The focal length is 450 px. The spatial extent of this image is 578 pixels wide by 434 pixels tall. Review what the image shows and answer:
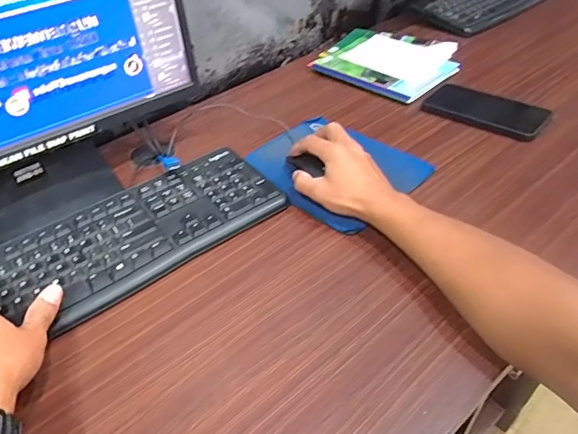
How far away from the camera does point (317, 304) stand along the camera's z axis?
0.437m

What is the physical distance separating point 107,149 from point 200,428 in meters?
0.459

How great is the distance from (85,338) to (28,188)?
270mm

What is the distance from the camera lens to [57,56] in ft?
1.621

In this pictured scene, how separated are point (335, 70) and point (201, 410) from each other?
61.6 centimetres

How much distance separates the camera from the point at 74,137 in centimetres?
54.6

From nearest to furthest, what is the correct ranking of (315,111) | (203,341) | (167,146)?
(203,341)
(167,146)
(315,111)

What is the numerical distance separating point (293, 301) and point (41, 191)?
384 millimetres

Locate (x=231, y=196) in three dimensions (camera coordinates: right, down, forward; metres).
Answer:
(-0.070, -0.025, 0.533)

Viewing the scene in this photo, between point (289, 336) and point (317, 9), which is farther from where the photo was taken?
point (317, 9)

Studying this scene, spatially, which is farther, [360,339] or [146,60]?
[146,60]

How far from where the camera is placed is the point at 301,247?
49.3 centimetres

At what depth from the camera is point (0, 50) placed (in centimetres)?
45.7

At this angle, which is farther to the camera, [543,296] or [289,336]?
[289,336]

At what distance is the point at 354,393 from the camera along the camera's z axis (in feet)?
1.222

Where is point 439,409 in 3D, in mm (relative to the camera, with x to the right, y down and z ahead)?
(120, 154, 362)

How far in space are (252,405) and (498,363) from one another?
0.211m

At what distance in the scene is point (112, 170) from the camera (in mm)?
615

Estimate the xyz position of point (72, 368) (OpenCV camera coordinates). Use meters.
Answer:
(-0.199, 0.139, 0.392)

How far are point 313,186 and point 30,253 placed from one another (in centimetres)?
32.5

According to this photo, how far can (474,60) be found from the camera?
0.891 meters

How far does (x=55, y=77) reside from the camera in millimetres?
503

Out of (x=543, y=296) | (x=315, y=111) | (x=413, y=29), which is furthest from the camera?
(x=413, y=29)
